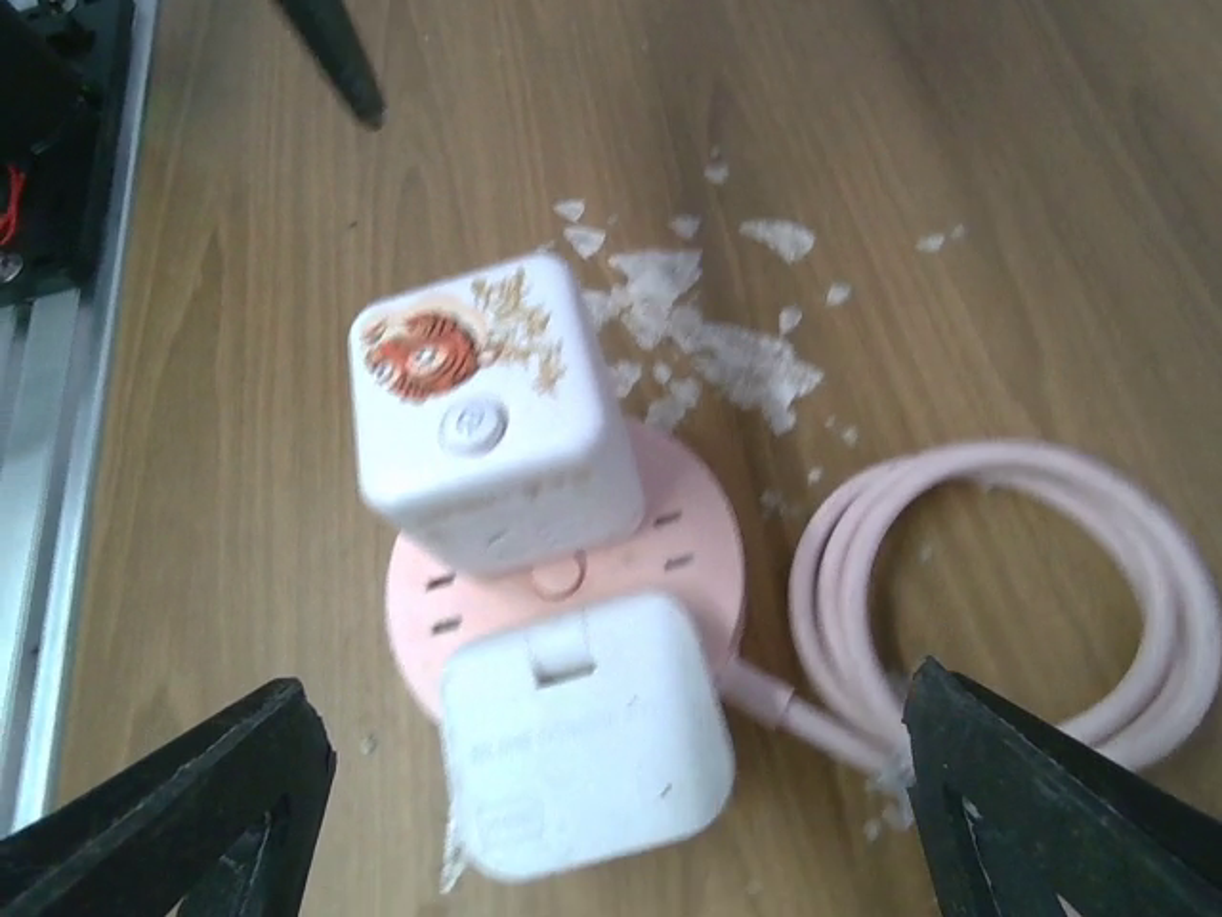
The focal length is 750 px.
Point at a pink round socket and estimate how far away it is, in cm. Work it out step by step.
Location: (684, 553)
Opposite edges: (386, 595), (740, 537)
Size in pixels = √((740 − 386)² + (595 − 537)²) = 359 px
Physical size ≈ 10.0 cm
Distance from the camera = focal length × physical size ÷ size in pixels = 750 × 10.0 ÷ 359 = 20.9 cm
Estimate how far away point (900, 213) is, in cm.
26.7
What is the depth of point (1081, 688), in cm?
19.8
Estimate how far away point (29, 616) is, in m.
0.262
